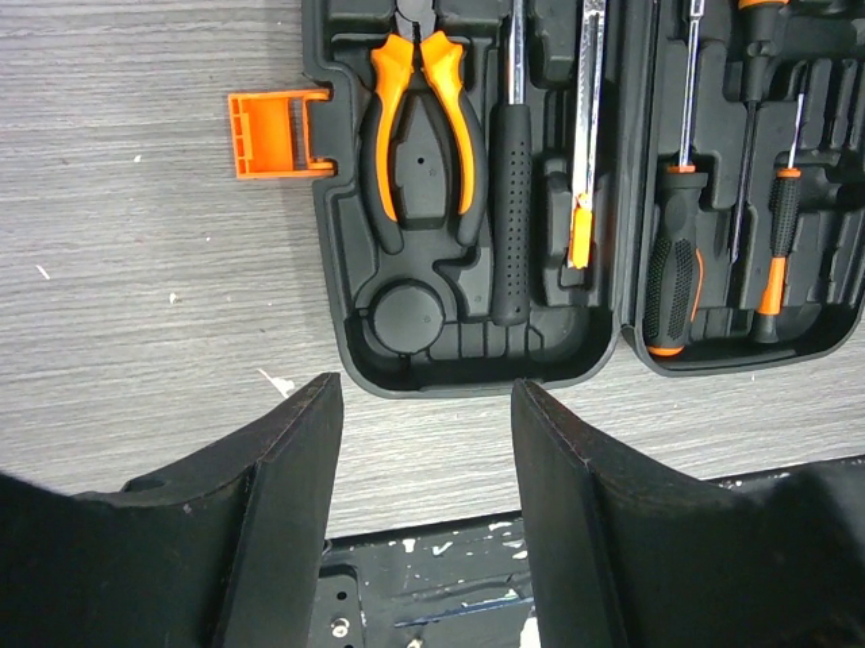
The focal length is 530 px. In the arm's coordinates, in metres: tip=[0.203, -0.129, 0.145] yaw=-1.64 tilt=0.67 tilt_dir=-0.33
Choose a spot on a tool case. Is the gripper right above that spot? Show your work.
Tool case: pixel (410, 309)
Spot straight below the gripper: (379, 306)
Error right in the picture ≈ 0.014 m
Error up in the picture ≈ -0.002 m
Picture right, in the arm's axes = (cos(yaw), sin(yaw)) = (cos(-1.64), sin(-1.64)) = (-0.069, -0.998)
Picture up, in the arm's axes = (-sin(yaw), cos(yaw)) = (0.998, -0.069)
Move = error right · picture right + error up · picture up = 0.014 · (-0.069, -0.998) + (-0.002) · (0.998, -0.069) = (-0.003, -0.014) m
New position = tip + move = (0.203, -0.129) + (-0.003, -0.014) = (0.200, -0.143) m
Distance to move = √((-0.003)² + (-0.014)²) = 0.014 m
Lined up (within 0.02 m)? 0.014 < 0.02, so yes
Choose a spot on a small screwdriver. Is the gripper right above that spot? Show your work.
Small screwdriver: pixel (785, 189)
Spot straight below the gripper: (379, 306)
Error right in the picture ≈ 0.209 m
Error up in the picture ≈ 0.061 m
Picture right, in the arm's axes = (cos(yaw), sin(yaw)) = (cos(-1.64), sin(-1.64)) = (-0.069, -0.998)
Picture up, in the arm's axes = (-sin(yaw), cos(yaw)) = (0.998, -0.069)
Move = error right · picture right + error up · picture up = 0.209 · (-0.069, -0.998) + 0.061 · (0.998, -0.069) = (0.046, -0.213) m
New position = tip + move = (0.203, -0.129) + (0.046, -0.213) = (0.249, -0.342) m
Distance to move = √(0.046² + (-0.213)²) = 0.218 m
Lined up (within 0.02 m)? 0.218 ≥ 0.02, so no
